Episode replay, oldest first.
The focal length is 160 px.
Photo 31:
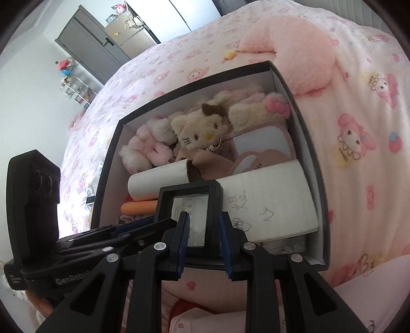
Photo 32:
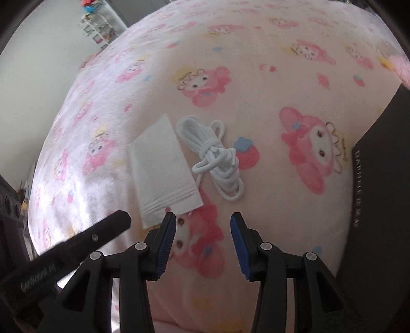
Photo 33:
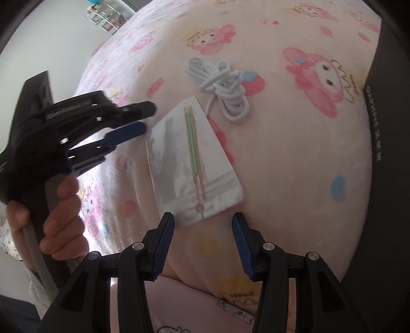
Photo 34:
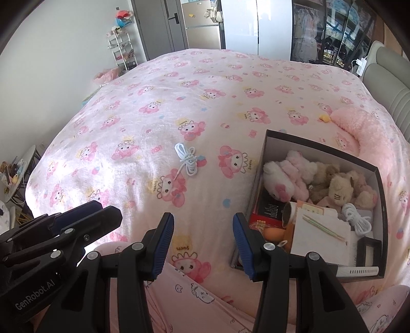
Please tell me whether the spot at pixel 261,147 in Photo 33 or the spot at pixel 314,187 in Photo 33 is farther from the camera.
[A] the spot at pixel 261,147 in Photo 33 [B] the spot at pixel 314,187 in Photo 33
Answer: A
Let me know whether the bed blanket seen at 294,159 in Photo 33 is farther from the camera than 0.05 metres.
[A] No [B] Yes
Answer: B
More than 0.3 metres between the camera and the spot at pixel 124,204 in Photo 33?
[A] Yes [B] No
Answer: B
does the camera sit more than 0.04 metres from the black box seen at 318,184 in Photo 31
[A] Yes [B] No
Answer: A
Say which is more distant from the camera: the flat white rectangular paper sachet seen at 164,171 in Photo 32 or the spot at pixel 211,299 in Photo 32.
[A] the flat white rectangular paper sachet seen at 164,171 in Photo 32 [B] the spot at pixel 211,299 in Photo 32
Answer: A
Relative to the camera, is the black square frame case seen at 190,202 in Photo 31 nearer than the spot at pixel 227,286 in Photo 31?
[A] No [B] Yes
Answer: B
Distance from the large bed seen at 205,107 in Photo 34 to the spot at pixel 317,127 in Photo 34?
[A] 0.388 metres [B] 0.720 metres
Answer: A
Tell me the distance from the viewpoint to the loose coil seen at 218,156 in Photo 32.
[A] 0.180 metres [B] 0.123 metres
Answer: B
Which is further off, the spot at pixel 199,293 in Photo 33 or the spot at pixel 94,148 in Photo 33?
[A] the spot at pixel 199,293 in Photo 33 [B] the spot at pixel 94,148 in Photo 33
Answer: B
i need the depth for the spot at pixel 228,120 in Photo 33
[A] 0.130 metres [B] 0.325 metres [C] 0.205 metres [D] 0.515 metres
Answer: A
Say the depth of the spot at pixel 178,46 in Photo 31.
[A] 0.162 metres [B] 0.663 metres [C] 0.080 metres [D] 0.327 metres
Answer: B
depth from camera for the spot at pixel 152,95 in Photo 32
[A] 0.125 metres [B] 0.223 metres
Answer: B
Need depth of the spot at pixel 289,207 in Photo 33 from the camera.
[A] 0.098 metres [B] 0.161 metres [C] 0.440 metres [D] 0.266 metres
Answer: A
